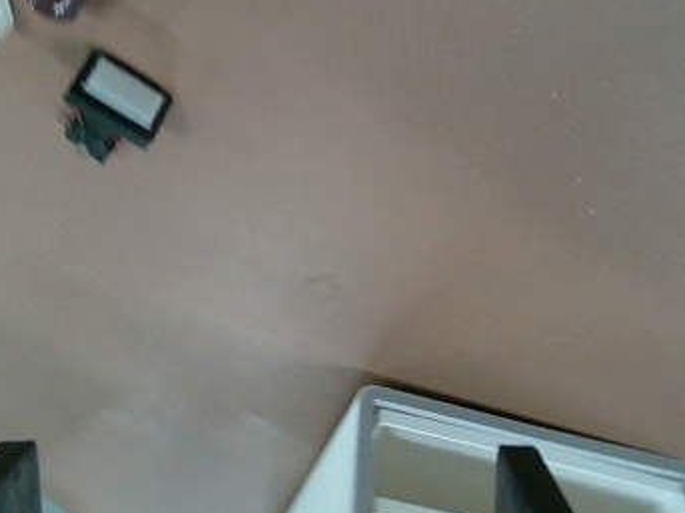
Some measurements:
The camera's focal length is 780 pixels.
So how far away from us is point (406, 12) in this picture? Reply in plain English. Point (406, 12) is at a depth of 361 mm.
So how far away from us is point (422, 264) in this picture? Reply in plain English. Point (422, 264) is at a depth of 491 mm.
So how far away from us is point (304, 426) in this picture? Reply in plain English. Point (304, 426) is at a depth of 654 mm.
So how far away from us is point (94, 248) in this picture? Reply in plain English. Point (94, 248) is at a depth of 517 mm.
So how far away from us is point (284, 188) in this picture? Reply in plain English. Point (284, 188) is at a depth of 455 mm.
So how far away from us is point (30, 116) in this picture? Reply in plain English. Point (30, 116) is at a depth of 436 mm.
